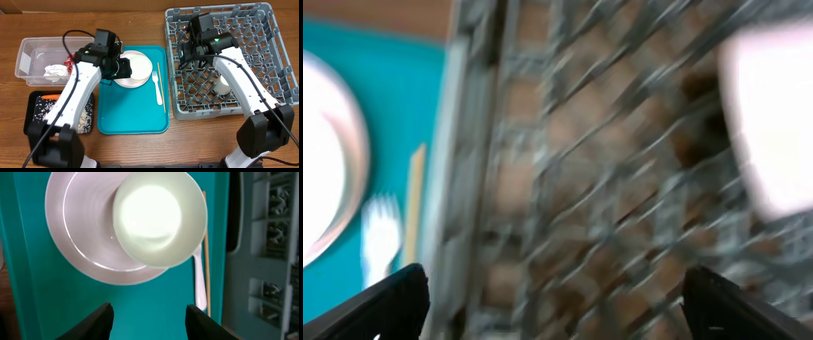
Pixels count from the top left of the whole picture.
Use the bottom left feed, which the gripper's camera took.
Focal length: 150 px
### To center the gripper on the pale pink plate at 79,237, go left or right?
left

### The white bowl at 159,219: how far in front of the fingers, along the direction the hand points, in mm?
about 154 mm

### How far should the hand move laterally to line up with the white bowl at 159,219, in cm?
right 1.4 cm

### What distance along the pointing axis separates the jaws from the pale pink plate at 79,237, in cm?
about 11.4 cm

